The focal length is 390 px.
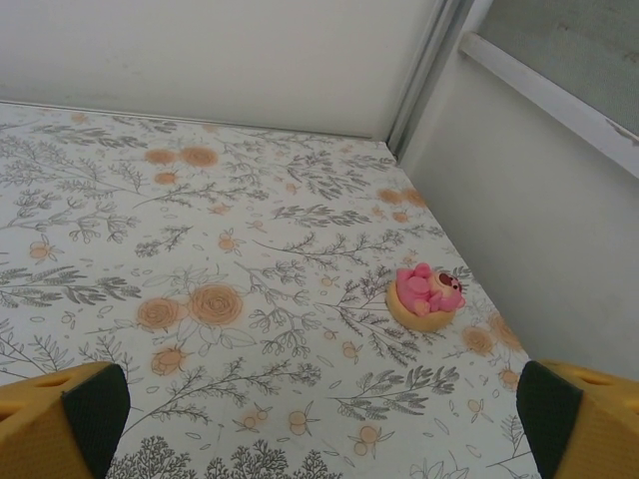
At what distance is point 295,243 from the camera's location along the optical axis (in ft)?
1.22

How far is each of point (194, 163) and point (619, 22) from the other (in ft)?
1.47

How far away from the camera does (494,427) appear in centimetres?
28.3

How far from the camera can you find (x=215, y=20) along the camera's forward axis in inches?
18.60

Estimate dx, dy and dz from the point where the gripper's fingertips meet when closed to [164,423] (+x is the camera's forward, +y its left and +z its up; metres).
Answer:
(0.137, 0.093, -0.075)

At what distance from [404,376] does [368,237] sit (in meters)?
0.15

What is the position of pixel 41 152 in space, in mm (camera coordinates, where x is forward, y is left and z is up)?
(374, 268, 83)

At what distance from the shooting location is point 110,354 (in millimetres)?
251

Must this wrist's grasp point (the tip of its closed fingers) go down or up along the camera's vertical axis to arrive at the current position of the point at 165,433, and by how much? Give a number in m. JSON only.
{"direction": "down", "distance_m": 0.079}

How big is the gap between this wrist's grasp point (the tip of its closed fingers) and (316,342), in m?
0.21

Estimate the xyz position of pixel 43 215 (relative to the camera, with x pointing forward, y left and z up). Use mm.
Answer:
(320, 227, 19)

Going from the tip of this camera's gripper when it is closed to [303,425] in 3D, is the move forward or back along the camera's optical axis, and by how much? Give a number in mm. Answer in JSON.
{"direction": "forward", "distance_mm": 157}

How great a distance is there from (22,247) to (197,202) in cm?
14.3

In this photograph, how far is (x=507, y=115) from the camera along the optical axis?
1.661ft

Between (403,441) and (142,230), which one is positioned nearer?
(403,441)

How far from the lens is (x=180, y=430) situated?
0.23 meters

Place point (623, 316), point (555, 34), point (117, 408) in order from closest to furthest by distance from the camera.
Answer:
point (117, 408)
point (623, 316)
point (555, 34)

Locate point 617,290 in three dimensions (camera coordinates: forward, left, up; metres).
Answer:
(0.386, -0.294, -0.052)

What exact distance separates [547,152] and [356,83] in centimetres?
27.8

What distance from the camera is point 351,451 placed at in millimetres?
246

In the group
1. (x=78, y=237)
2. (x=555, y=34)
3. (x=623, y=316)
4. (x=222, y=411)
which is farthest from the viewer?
(x=555, y=34)

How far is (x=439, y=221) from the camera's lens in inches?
25.01

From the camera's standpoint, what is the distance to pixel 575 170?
42.6 centimetres

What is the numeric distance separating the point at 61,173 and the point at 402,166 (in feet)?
1.68

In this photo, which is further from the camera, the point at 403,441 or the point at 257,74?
the point at 257,74

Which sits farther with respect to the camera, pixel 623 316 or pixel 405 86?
pixel 405 86

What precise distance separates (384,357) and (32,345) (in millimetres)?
239
